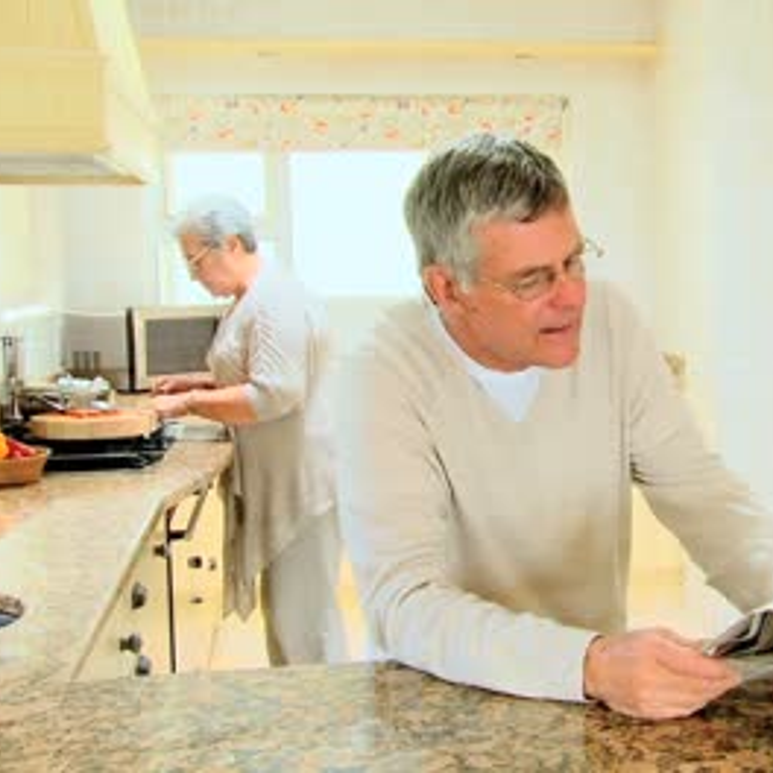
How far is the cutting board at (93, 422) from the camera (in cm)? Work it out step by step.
Endpoints: (28, 428), (160, 422)
Real size ≈ 31.1 cm
Apparent size = sqrt((160 - 28)^2 + (428 - 422)^2) = 132 px
Focal length ≈ 1190 px
Distance = focal length * real size / apparent size = 1190 * 31.1 / 132 = 280.4 cm
